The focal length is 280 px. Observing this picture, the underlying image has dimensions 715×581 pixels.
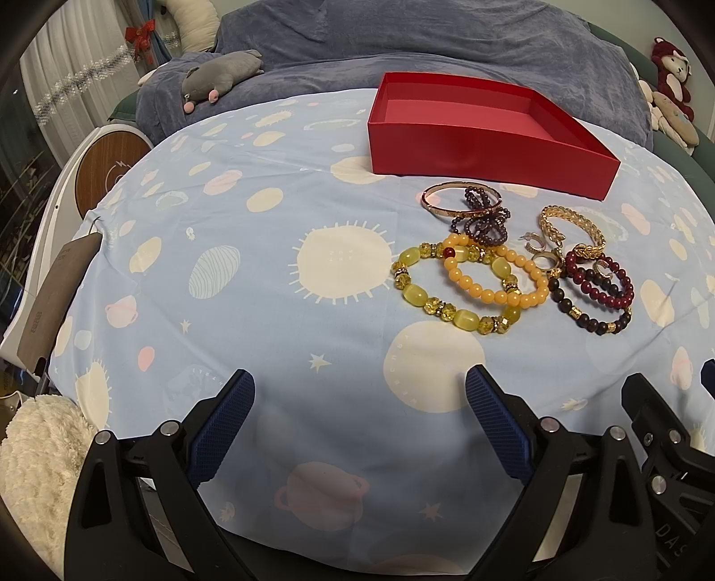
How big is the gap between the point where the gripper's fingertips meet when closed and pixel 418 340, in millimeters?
32

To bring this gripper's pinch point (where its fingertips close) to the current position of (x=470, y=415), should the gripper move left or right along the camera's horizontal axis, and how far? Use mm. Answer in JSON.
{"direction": "right", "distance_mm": 52}

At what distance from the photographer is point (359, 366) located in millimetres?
132

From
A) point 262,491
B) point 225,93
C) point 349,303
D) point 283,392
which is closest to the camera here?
point 262,491

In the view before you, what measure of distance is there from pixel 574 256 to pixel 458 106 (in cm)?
31.1

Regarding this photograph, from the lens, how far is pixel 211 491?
0.094 m

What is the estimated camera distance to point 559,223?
173 mm

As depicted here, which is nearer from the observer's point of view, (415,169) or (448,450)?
(448,450)

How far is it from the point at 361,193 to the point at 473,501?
0.703 ft

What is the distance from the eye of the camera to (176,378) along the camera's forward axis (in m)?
0.134

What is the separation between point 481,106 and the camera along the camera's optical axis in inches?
12.87

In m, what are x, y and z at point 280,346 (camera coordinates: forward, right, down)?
(0.142, -0.042, 0.030)

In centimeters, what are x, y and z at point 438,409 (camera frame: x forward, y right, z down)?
(11.5, 3.7, 5.5)

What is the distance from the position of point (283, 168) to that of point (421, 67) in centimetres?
81.9

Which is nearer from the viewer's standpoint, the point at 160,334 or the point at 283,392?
the point at 283,392

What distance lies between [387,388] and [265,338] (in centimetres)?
7.2

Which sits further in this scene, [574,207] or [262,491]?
[574,207]

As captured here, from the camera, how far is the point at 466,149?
186 millimetres

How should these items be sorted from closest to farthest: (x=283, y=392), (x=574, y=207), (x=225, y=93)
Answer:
(x=283, y=392), (x=574, y=207), (x=225, y=93)

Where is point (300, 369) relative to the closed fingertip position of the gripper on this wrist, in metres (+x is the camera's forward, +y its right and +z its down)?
(0.003, -0.029, 0.005)

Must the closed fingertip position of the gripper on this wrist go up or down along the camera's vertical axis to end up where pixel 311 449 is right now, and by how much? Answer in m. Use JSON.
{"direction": "down", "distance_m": 0.038}

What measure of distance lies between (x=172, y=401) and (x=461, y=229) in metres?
0.216

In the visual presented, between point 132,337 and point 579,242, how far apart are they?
351mm

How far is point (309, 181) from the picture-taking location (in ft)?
0.753

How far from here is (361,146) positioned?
0.260 m

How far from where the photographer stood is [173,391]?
0.424 ft

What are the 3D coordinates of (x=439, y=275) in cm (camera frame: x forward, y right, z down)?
(15.8, 4.8, -0.9)
